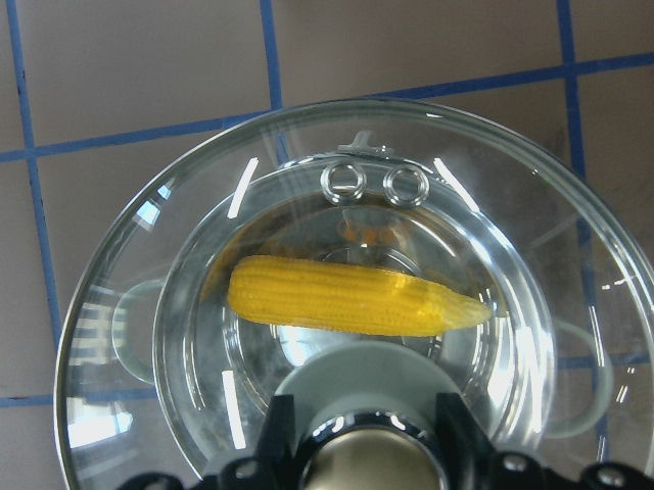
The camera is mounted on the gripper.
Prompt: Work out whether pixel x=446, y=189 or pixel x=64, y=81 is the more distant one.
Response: Pixel x=64, y=81.

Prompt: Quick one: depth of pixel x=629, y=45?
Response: Approx. 14.6 inches.

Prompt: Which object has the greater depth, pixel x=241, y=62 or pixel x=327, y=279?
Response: Pixel x=241, y=62.

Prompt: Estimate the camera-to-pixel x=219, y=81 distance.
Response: Approx. 16.6 inches.

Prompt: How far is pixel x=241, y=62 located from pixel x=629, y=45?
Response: Approx. 12.6 inches.

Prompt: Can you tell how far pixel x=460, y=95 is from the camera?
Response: Approx. 15.4 inches.

